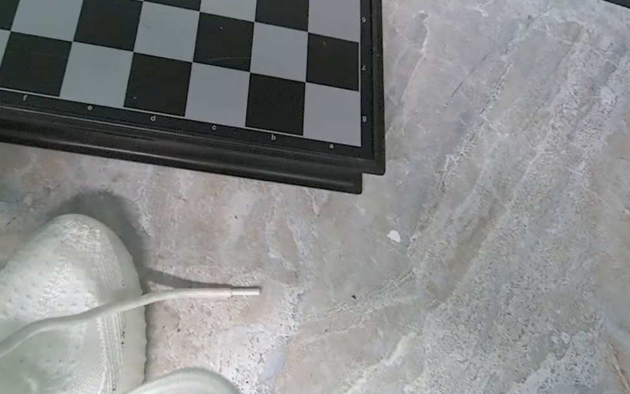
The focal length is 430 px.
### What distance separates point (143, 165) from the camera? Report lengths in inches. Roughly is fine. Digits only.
10

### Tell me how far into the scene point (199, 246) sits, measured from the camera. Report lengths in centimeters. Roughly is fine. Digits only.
26

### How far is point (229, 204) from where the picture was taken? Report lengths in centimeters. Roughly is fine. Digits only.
27

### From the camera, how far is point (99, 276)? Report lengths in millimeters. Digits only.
212

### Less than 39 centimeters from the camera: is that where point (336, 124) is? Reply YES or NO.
YES

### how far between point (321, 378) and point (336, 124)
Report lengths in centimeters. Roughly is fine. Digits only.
14

